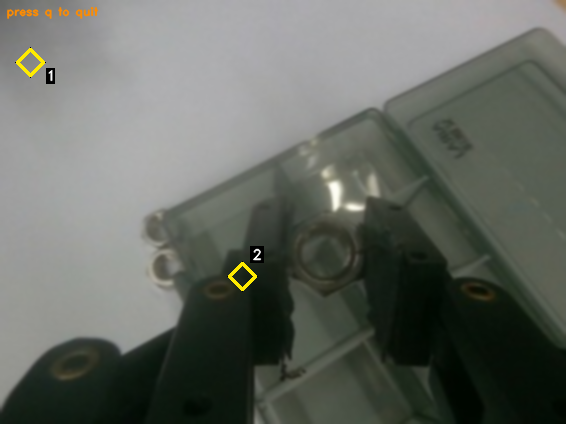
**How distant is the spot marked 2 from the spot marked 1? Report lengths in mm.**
~279 mm

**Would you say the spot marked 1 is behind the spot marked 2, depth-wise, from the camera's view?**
Yes

